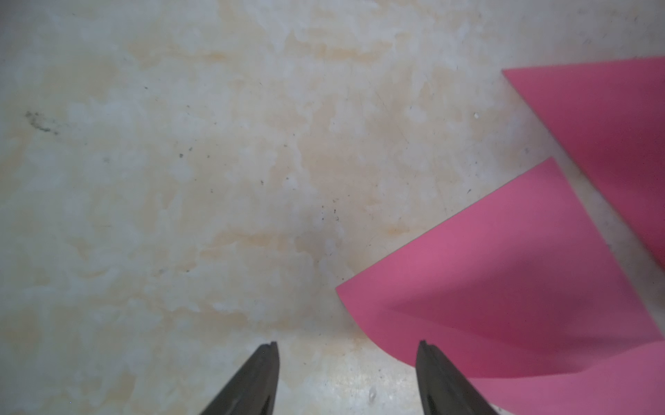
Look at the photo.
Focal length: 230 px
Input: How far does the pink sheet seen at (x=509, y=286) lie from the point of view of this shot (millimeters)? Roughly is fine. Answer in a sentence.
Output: That's 157 millimeters.
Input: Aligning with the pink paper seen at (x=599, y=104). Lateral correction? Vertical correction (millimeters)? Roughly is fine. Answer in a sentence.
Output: Correction is 198 millimeters to the right and 79 millimeters up.
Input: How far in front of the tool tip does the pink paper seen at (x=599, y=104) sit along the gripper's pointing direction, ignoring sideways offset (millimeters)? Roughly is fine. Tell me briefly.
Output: Looks like 130 millimeters.
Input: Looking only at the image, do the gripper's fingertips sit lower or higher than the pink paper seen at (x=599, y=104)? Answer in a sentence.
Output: The gripper's fingertips are lower in the image.
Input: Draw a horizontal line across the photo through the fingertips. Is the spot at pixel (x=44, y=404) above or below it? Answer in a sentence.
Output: The spot at pixel (x=44, y=404) appears below the fingertips in the photo.
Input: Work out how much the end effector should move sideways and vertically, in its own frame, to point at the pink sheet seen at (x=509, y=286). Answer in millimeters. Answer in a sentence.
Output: Aligning the claw with the pink sheet seen at (x=509, y=286) in gripper coordinates takes 116 millimeters to the right and 23 millimeters down.
